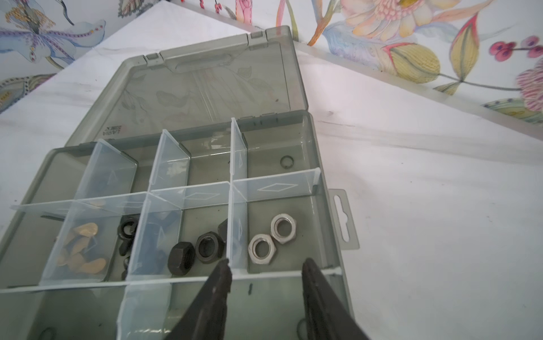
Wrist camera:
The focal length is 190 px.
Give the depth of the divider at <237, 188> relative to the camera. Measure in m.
~0.160 m
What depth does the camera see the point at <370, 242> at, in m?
~0.170 m
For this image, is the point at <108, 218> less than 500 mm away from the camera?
yep
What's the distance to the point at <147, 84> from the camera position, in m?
~0.320 m
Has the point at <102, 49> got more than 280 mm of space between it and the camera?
yep
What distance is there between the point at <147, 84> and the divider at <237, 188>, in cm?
~27.5 cm
